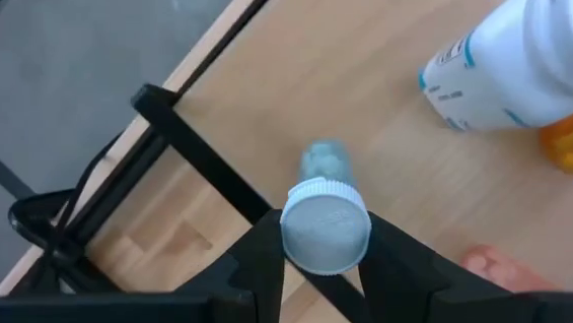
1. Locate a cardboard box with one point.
not in the image
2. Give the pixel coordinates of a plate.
not in view
